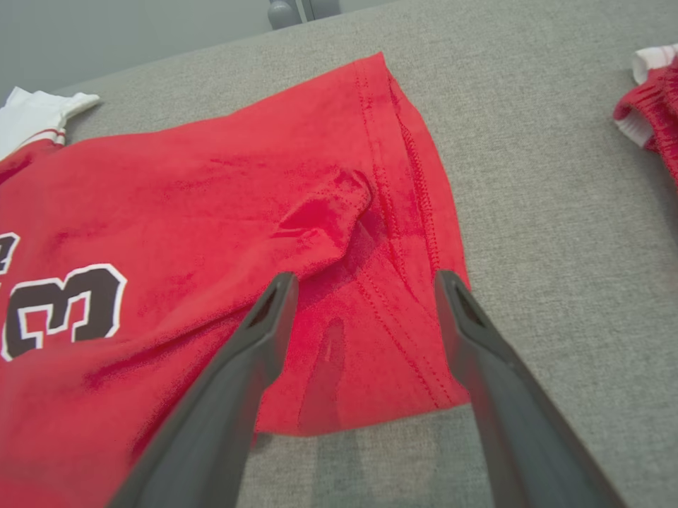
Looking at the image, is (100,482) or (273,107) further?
(273,107)

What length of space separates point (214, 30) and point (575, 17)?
533mm

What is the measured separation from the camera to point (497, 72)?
200 mm

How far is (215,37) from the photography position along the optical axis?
0.562 m

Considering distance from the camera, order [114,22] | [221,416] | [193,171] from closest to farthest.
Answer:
[221,416] < [193,171] < [114,22]

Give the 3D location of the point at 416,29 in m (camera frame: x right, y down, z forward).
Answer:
(0.054, -0.158, 0.238)

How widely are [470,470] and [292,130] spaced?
17.5 cm

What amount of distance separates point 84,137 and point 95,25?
0.437 m

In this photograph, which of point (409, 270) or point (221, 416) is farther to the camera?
point (409, 270)

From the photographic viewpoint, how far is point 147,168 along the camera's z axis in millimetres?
188

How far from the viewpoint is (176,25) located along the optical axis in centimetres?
54.1

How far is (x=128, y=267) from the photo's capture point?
0.170 meters

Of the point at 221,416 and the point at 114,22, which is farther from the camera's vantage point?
the point at 114,22

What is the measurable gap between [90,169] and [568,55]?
28.3cm

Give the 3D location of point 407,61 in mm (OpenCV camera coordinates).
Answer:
(44, -124, 219)

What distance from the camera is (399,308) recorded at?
0.144 metres

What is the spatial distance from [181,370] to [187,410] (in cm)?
6.4

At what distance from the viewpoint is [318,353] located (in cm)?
14.5

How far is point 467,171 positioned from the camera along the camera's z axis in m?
0.172

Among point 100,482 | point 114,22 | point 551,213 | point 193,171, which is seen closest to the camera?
point 100,482

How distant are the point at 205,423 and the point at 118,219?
16.0 cm

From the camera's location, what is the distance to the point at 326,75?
0.200 meters

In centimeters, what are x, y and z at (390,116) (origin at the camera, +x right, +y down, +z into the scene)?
(2.7, -7.4, 18.4)
